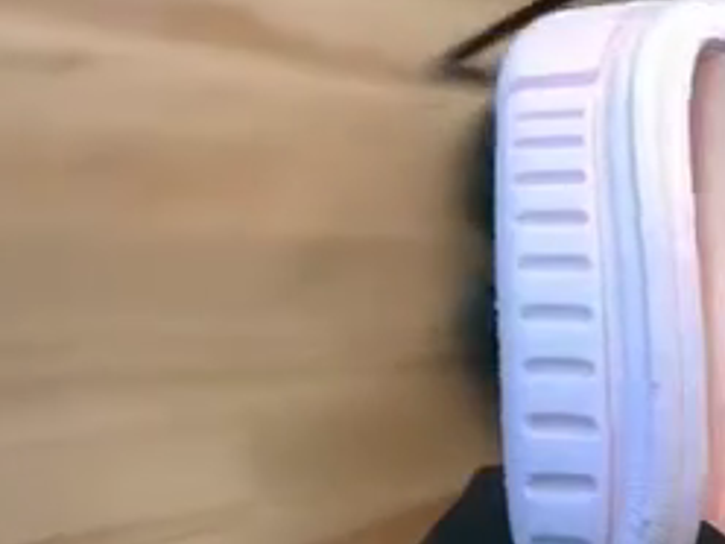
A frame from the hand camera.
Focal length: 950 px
**Question:** Is the spot at pixel (171, 226) in front of the spot at pixel (533, 270), as seen from the camera?
**Answer:** nope

**Question:** Is the spot at pixel (162, 130) in front of the spot at pixel (30, 440), as seen from the camera?
**Answer:** nope

**Question:** What's the distance from my viewpoint to the spot at pixel (206, 460) (cm)? Use a full sentence.
**Answer:** Along the camera's viewing axis, the spot at pixel (206, 460) is 41.8 cm out.

**Question:** What's the distance from my viewpoint to the spot at pixel (287, 516) (cm)? Use a full sentence.
**Answer:** The depth at the spot at pixel (287, 516) is 43.5 cm.

**Question:** Along the viewing direction, how far away is the spot at pixel (130, 539) (cm)? Use a full sentence.
**Answer:** In this image, the depth of the spot at pixel (130, 539) is roughly 39.2 cm.

**Question:** What is the direct line distance between the spot at pixel (171, 226) and the spot at pixel (206, 460) (cm)? Use a full sentence.
**Answer:** As the crow flies, the spot at pixel (171, 226) to the spot at pixel (206, 460) is 10.4 cm.

**Question:** Based on this photo, what's the distance between the spot at pixel (130, 539) and the spot at pixel (287, 516) (cm)? Use a full sentence.
**Answer:** The spot at pixel (130, 539) and the spot at pixel (287, 516) are 7.3 cm apart.

